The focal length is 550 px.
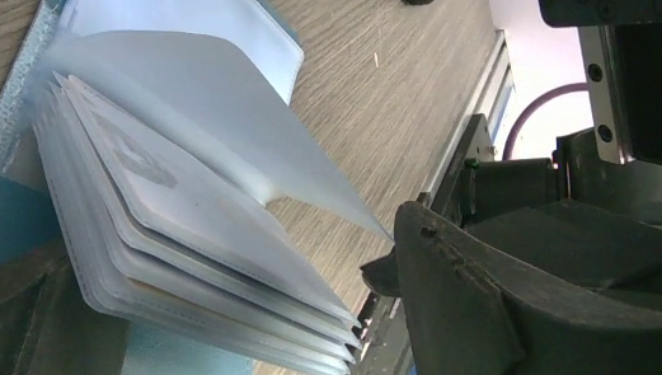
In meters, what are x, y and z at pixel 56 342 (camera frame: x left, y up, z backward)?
(0.045, -0.026, -0.088)

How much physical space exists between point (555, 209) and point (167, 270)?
0.433 feet

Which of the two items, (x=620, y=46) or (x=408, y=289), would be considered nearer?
(x=408, y=289)

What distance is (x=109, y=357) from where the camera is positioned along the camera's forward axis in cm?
11.7

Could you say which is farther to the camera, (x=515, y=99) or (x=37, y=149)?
(x=515, y=99)

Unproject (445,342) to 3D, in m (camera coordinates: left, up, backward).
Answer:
(-0.021, -0.029, -0.109)

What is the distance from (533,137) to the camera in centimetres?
70.9

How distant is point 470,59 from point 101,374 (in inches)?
18.40

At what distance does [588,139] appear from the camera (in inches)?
14.95

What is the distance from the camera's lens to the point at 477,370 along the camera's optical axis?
0.094 meters

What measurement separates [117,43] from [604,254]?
0.447 feet

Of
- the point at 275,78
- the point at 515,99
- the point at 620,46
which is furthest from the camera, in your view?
the point at 515,99

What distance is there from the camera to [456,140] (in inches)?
17.77

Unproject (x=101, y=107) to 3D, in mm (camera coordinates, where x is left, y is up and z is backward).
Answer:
(55, 19, -125)

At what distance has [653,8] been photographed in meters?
0.138

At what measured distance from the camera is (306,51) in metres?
0.243

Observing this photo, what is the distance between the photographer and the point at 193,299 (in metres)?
0.098

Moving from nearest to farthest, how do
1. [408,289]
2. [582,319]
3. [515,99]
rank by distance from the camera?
[582,319]
[408,289]
[515,99]

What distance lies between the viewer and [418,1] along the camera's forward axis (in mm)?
368

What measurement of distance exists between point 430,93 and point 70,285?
1.098ft

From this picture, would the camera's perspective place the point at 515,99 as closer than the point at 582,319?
No

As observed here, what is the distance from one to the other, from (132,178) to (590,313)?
0.078 m

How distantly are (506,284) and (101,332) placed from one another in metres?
0.079
